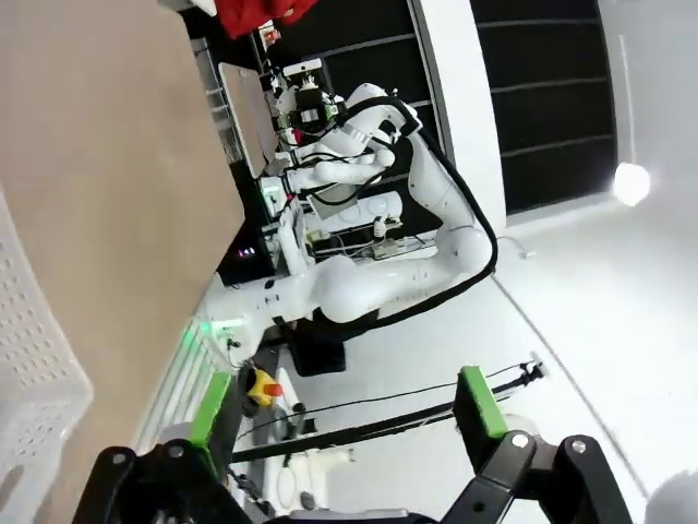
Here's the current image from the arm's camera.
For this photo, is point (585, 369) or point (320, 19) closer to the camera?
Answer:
point (585, 369)
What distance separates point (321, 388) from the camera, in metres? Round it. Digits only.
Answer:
3.4
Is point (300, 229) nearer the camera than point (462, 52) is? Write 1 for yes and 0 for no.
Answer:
1
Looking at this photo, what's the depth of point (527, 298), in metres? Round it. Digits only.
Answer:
3.7
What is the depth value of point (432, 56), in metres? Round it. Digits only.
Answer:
4.0
